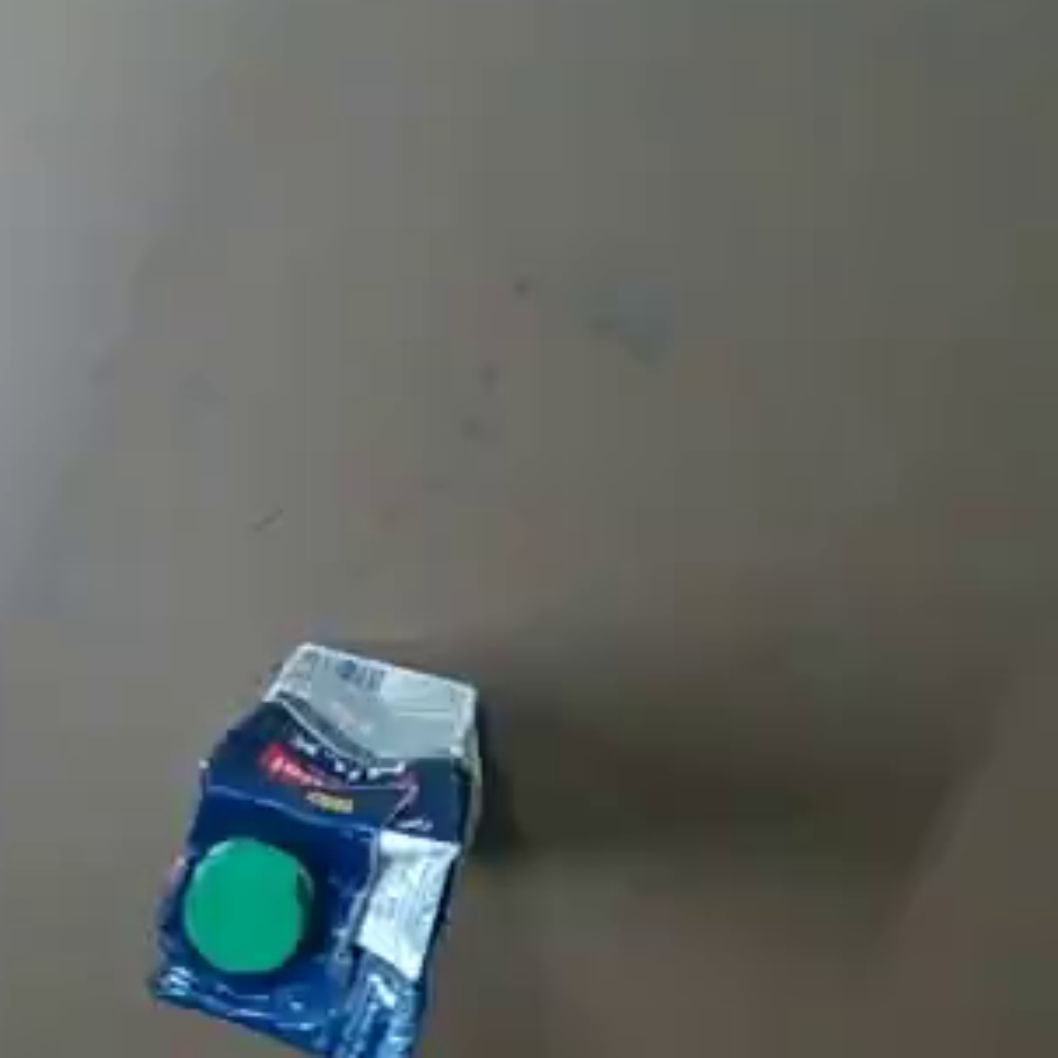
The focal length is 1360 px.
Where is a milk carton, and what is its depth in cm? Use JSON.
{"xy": [322, 871], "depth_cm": 34.3}
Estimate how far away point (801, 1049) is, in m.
0.534
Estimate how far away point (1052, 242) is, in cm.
48.8
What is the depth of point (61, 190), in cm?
51.0
